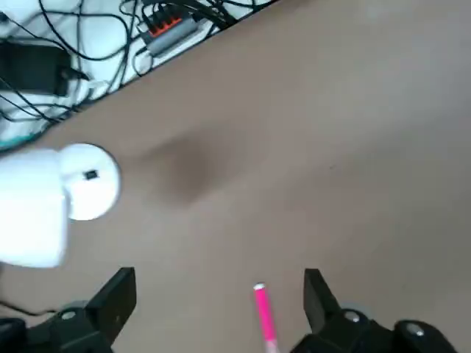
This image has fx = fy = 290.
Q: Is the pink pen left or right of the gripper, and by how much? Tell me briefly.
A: About 2.2 inches to the right.
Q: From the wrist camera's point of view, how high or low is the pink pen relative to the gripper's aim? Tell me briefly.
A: 9.5 inches down in the tool frame.
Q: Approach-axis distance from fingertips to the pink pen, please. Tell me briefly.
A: 12.3 inches ahead.
